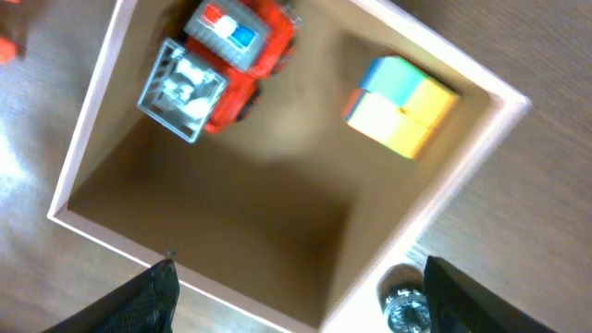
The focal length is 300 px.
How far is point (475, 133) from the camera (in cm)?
15.3
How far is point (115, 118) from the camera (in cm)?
17.9
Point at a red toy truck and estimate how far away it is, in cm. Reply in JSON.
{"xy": [202, 91], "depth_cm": 17.1}
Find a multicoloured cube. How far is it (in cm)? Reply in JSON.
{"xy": [401, 102], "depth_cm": 18.8}
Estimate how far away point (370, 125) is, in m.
0.197
